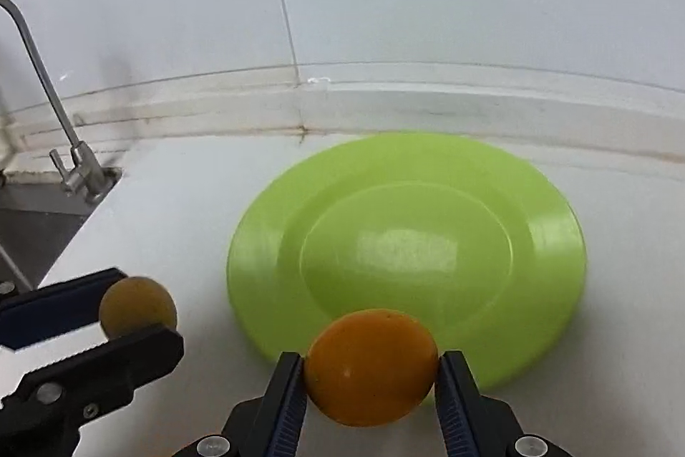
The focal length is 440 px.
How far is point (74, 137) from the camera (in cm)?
35.8
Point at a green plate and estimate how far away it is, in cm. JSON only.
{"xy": [441, 228], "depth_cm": 28.5}
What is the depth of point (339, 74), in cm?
36.4
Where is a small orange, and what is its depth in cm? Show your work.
Pixel: (370, 367)
Edge pixels: (304, 367), (436, 367)
Size in the image = 436 − 304 = 132 px
Actual size ≈ 3.4 cm
Depth = focal length × actual size ÷ size in the image = 440 × 3.4 ÷ 132 = 11.3 cm
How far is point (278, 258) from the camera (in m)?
0.272
